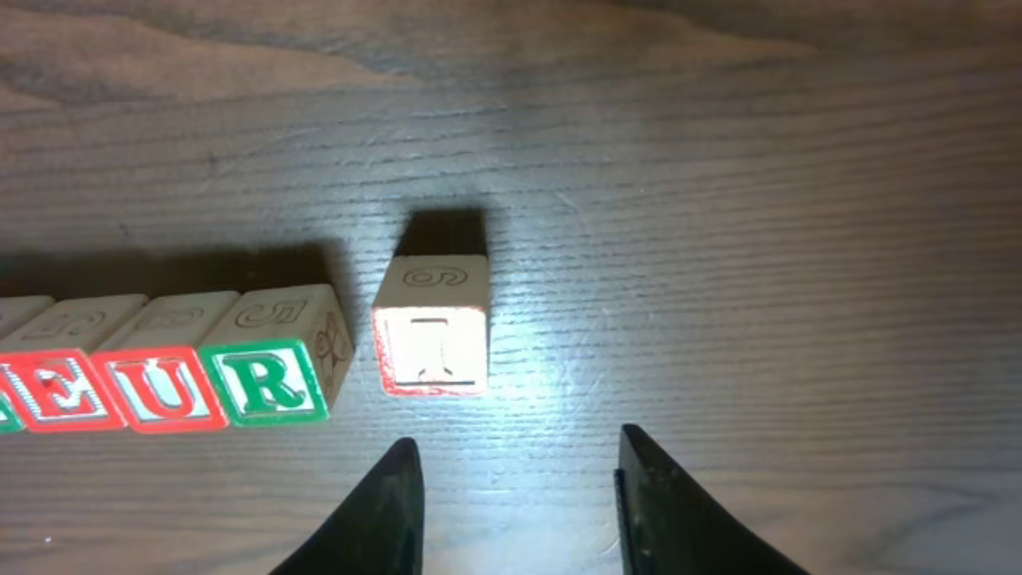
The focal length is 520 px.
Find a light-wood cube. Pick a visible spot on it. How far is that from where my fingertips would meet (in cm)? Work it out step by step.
Where the fingertips would meet: at (504, 475), depth ~ 9.5 cm
Light-wood cube: at (61, 401), depth ~ 14.8 cm
Ahead = object depth - fingertip depth = 14.8 - 9.5 = 5.3 cm
Right of the fingertips ~ -12.8 cm
Down from the fingertips ~ -0.1 cm
Straight-line distance = sqrt(ahead**2 + right**2 + down**2) = sqrt(5.3**2 + (-12.8)**2 + (-0.1)**2) = 13.9 cm
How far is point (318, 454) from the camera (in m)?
0.200
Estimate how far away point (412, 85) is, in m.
0.136
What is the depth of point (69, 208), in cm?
15.2
